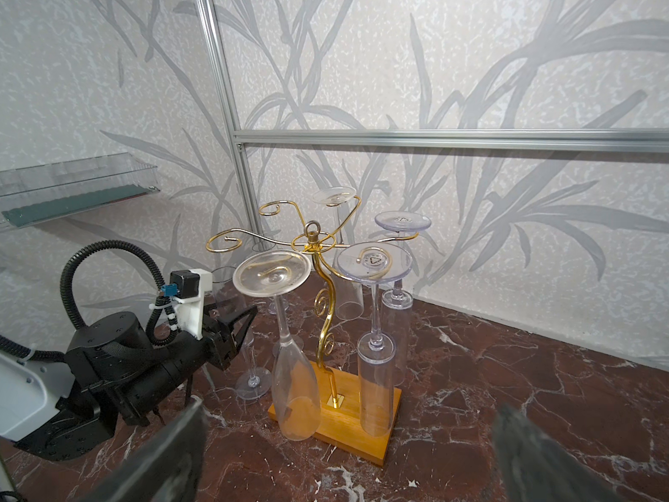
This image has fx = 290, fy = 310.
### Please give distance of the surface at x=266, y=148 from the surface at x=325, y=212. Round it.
about 0.26 m

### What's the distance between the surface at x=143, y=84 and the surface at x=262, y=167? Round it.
about 0.34 m

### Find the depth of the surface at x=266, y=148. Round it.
about 0.89 m

